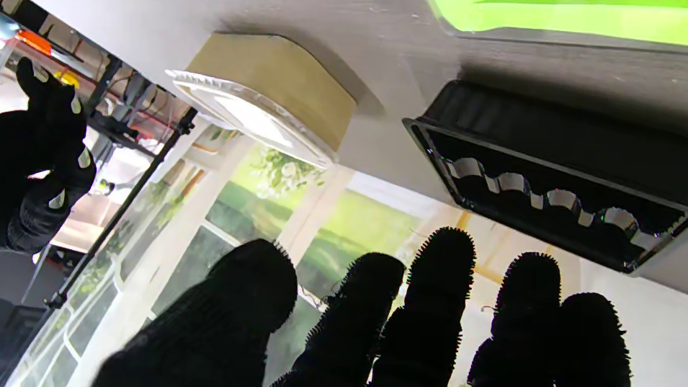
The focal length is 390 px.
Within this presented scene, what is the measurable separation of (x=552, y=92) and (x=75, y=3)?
623mm

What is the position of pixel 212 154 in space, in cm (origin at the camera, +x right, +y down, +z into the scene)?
(-29.1, -8.4, 90.0)

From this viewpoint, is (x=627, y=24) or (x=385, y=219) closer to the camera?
(x=627, y=24)

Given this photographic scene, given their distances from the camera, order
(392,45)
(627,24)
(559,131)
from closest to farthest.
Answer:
(627,24)
(559,131)
(392,45)

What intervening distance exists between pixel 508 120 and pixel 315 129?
0.165 metres

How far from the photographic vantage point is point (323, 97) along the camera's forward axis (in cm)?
33.0

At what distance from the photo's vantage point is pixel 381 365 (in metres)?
0.106

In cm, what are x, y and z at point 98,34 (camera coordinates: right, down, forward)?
(-38.7, -25.0, 65.8)

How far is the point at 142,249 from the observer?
87.0 cm

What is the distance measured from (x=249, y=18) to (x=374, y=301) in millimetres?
271

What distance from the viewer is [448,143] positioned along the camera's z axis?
0.229 meters

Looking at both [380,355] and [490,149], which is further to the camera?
[490,149]

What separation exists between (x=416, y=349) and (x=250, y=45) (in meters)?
0.285

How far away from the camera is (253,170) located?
2.612ft

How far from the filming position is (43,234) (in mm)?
231

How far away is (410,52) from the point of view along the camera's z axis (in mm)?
232

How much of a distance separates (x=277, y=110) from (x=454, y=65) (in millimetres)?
141

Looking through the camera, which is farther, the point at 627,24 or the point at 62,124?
the point at 62,124

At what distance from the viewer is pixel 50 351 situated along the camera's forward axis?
87.1 cm

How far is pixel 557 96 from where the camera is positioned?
0.192m

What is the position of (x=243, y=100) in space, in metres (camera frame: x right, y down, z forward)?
(-0.074, -0.069, 0.305)

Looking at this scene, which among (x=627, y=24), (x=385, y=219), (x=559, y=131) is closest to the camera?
(x=627, y=24)

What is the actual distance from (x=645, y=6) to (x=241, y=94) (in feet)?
0.842
